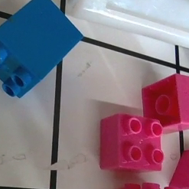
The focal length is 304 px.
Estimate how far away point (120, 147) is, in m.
0.170
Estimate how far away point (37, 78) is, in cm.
14.4
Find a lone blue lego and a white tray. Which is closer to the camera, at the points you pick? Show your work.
Lone blue lego: pixel (30, 44), depth ≈ 14.5 cm
White tray: pixel (155, 11), depth ≈ 17.9 cm
Compare the depths: 14.5 < 17.9
Closer to the camera: lone blue lego
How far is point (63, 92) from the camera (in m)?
0.184
